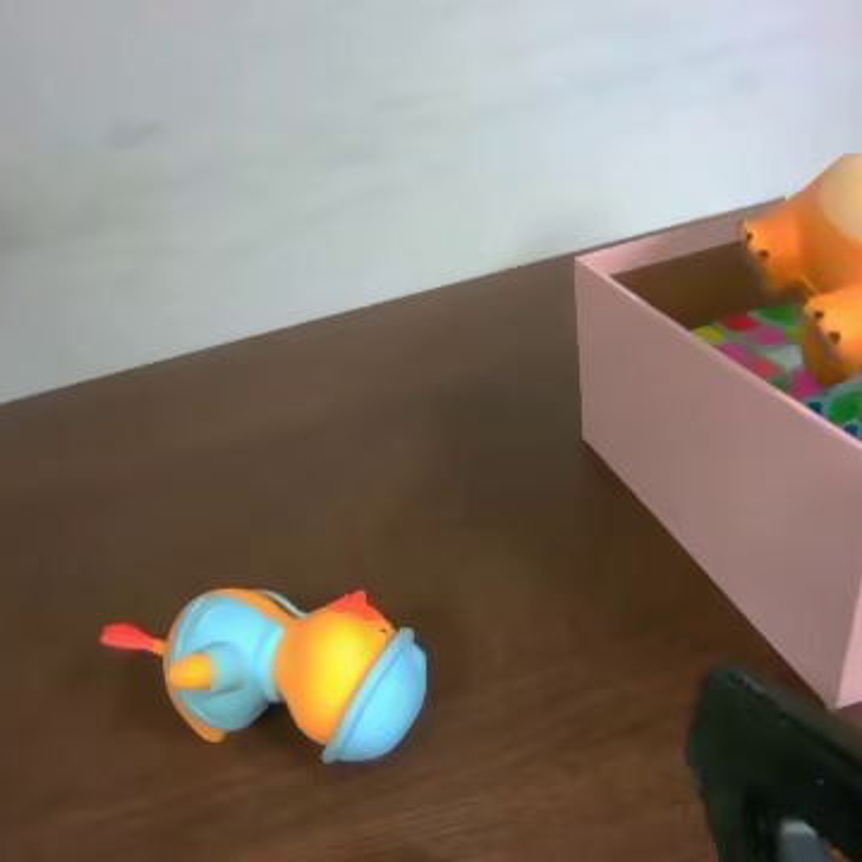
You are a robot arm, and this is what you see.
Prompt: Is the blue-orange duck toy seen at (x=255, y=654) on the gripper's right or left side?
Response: Left

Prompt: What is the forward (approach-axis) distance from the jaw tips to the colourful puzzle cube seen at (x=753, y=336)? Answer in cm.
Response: ~27.1 cm

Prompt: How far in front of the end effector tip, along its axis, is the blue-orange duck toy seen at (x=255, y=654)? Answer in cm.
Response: ~14.4 cm

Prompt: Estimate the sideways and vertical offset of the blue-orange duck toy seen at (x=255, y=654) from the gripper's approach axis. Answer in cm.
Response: 2.6 cm to the left and 12.1 cm down

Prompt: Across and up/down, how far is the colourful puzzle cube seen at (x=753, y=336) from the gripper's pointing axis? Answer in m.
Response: 0.196 m to the right and 0.045 m down

